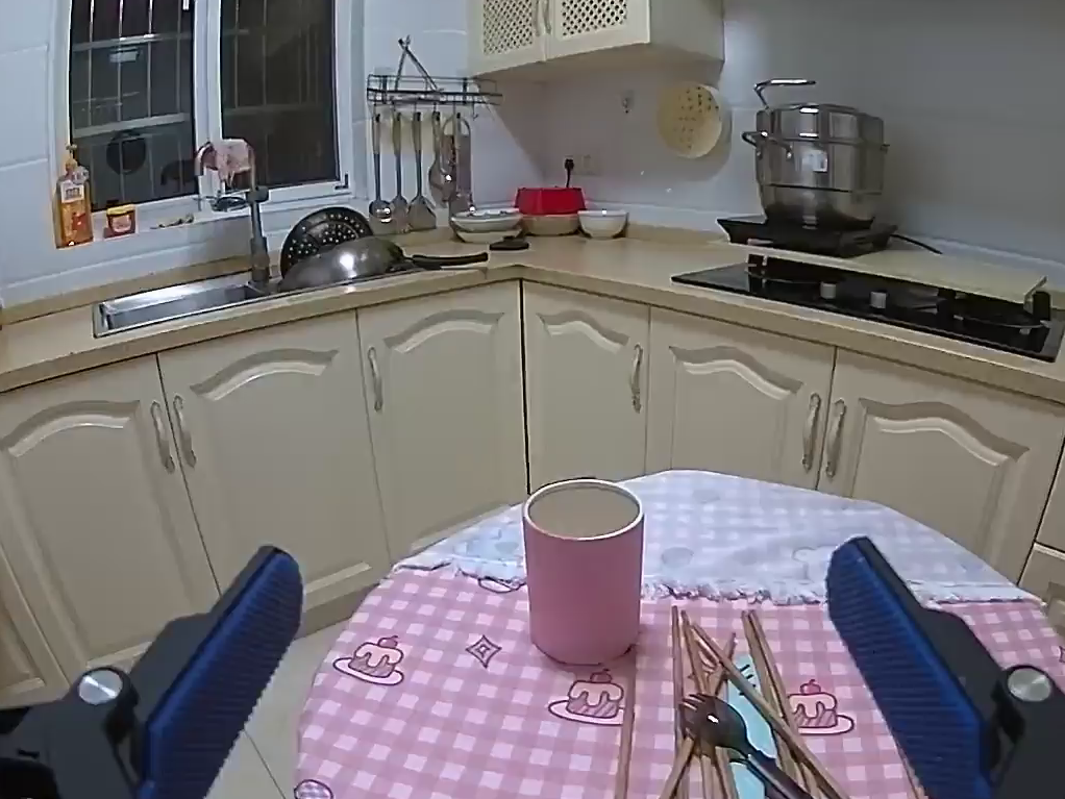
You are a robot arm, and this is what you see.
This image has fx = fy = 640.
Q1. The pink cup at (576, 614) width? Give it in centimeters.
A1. Something like 7.6 centimeters.

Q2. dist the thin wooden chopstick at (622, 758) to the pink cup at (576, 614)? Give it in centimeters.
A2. Best guess: 10.5 centimeters.

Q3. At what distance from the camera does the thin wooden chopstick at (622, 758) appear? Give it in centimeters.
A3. Depth: 33.0 centimeters.

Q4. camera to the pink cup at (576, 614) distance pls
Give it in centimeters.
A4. Around 40.5 centimeters.

